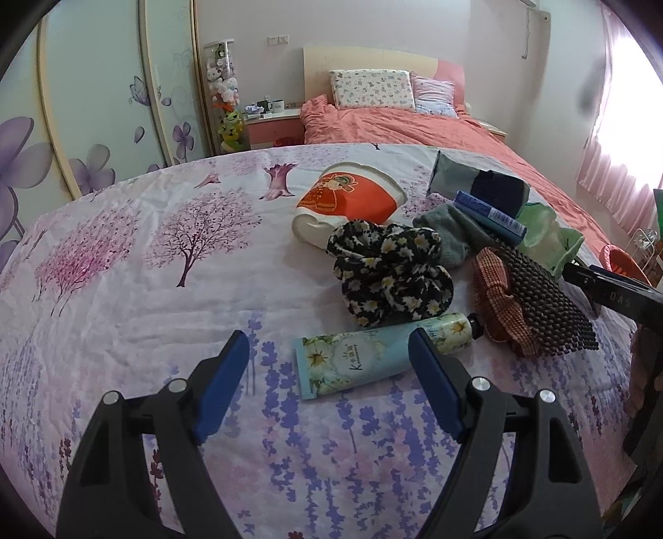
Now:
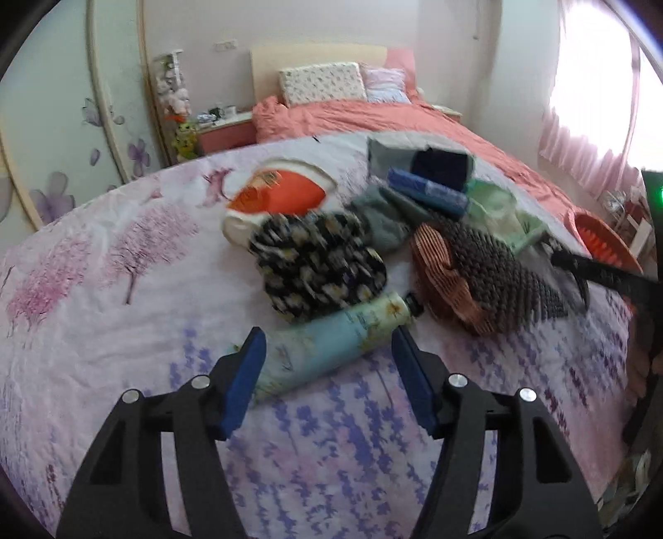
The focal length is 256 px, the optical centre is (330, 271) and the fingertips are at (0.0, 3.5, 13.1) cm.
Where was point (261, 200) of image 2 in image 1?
[336, 202]
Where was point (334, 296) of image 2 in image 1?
[411, 307]
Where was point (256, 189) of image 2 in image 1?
[331, 191]
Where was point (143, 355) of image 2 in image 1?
[197, 341]
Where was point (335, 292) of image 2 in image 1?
[412, 304]
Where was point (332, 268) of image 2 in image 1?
[412, 281]
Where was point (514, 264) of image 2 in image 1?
[560, 296]
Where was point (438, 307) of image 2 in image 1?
[492, 328]
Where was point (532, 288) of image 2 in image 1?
[573, 319]
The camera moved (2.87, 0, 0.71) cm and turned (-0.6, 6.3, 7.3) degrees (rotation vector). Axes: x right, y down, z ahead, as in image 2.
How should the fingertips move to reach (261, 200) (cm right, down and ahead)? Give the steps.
In image 1: (336, 202)
Lens distortion: too large to triangulate
Estimated depth ≈ 17.9 cm
Right of the camera ≈ -5.1 cm
Down from the camera ≈ -5.3 cm
Offset = (right, down, depth) - fingertips = (-5.1, -5.3, 17.9) - (0.0, 3.5, 13.1) = (-5.1, -8.8, 4.8) cm
If I closed now, would that point be between the fingertips? no
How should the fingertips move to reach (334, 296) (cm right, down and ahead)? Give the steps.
In image 1: (411, 307)
Lens distortion: too large to triangulate
Estimated depth ≈ 13.1 cm
Right of the camera = (x - centre x) * depth / focal length = (334 - 330) * 13.1 / 256 = 0.2 cm
Down from the camera = (y - centre y) * depth / focal length = (296 - 271) * 13.1 / 256 = 1.3 cm
Offset = (right, down, depth) - fingertips = (0.2, 1.3, 13.1) - (0.0, 3.5, 13.1) = (0.2, -2.2, 0.0) cm
If I closed now, would that point be between the fingertips? no
